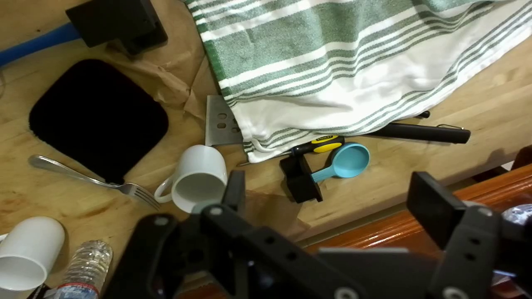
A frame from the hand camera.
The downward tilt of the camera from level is 57 deg.
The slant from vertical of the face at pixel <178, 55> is 79 deg.
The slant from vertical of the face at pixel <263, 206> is 88 deg.
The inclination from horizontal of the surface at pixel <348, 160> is 3 deg.
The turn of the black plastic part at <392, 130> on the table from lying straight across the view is 6 deg.
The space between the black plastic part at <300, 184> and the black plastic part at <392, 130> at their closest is 123 millimetres.
